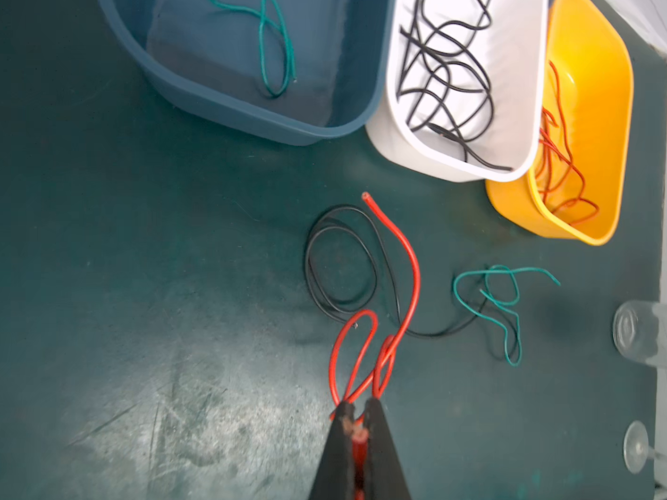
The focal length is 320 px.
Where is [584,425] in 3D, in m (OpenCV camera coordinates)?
(0.340, 0.223, 0.414)

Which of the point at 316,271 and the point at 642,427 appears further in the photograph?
the point at 642,427

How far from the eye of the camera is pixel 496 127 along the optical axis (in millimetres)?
317

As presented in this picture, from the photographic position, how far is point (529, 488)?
368mm

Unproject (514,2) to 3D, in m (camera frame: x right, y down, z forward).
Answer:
(0.189, -0.241, 0.313)

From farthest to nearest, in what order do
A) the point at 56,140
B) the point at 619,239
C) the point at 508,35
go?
the point at 619,239
the point at 508,35
the point at 56,140

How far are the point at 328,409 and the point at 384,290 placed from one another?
0.11 metres

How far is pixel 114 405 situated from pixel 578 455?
20.90 inches

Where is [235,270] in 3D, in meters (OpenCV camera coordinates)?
(-0.073, 0.014, 0.243)

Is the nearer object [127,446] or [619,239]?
[127,446]

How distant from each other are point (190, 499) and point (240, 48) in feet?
1.01

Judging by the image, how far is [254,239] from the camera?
24.8 centimetres

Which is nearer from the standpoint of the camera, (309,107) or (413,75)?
(309,107)

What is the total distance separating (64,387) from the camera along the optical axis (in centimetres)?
20.4

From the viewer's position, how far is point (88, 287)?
208 mm

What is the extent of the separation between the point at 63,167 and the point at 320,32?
20.9 centimetres

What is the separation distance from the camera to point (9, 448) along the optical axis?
0.637 ft

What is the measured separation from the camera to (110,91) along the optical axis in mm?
213

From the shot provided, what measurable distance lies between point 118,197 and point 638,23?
80.7 centimetres

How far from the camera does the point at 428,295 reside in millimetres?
314

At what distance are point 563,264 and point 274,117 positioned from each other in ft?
1.36

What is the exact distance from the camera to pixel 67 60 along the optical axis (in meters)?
0.20

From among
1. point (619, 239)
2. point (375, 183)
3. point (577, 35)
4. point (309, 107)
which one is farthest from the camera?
point (619, 239)
